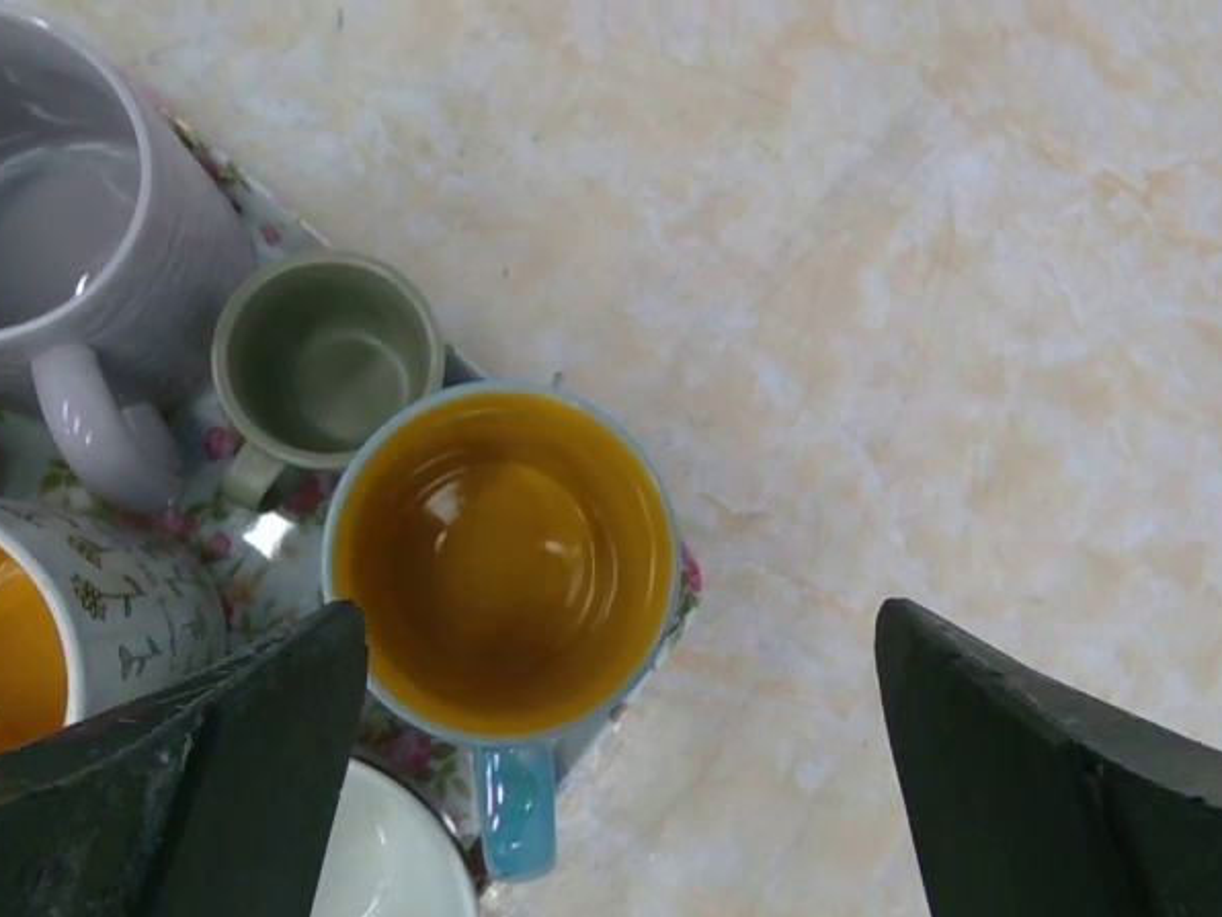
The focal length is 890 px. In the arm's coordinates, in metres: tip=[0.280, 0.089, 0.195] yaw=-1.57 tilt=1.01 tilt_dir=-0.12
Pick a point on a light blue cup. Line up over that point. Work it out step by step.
Light blue cup: at (513, 758)
Spot straight below the gripper: (534, 616)
Error right in the image ~ -0.012 m
Error up in the image ~ -0.034 m
Image right, in the arm's axes = (cos(yaw), sin(yaw)) = (cos(-1.57), sin(-1.57)) = (0.001, -1.000)
Image up, in the arm's axes = (-sin(yaw), cos(yaw)) = (1.000, 0.001)
Move = error right * image right + error up * image up = -0.012 * (0.001, -1.000) + (-0.034) * (1.000, 0.001) = (-0.034, 0.012) m
Target = tip + move = (0.280, 0.089) + (-0.034, 0.012) = (0.246, 0.101) m
Length of the move = sqrt((-0.034)**2 + 0.012**2) = 0.036 m
Lined up before moving (within 0.02 m)? 0.036 >= 0.02, so no
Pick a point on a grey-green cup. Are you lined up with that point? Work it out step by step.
Grey-green cup: at (327, 357)
Spot straight below the gripper: (534, 616)
Error right in the image ~ -0.073 m
Error up in the image ~ 0.086 m
Image right, in the arm's axes = (cos(yaw), sin(yaw)) = (cos(-1.57), sin(-1.57)) = (0.001, -1.000)
Image up, in the arm's axes = (-sin(yaw), cos(yaw)) = (1.000, 0.001)
Move = error right * image right + error up * image up = -0.073 * (0.001, -1.000) + 0.086 * (1.000, 0.001) = (0.086, 0.073) m
Target = tip + move = (0.280, 0.089) + (0.086, 0.073) = (0.366, 0.162) m
Length of the move = sqrt(0.086**2 + 0.073**2) = 0.113 m
Lined up (within 0.02 m)? 0.113 >= 0.02, so no
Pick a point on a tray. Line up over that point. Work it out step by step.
Tray: at (255, 544)
Spot straight below the gripper: (534, 616)
Error right in the image ~ -0.095 m
Error up in the image ~ 0.023 m
Image right, in the arm's axes = (cos(yaw), sin(yaw)) = (cos(-1.57), sin(-1.57)) = (0.001, -1.000)
Image up, in the arm's axes = (-sin(yaw), cos(yaw)) = (1.000, 0.001)
Move = error right * image right + error up * image up = -0.095 * (0.001, -1.000) + 0.023 * (1.000, 0.001) = (0.023, 0.095) m
Target = tip + move = (0.280, 0.089) + (0.023, 0.095) = (0.303, 0.184) m
Length of the move = sqrt(0.023**2 + 0.095**2) = 0.098 m
Lined up before moving (within 0.02 m)? 0.098 >= 0.02, so no
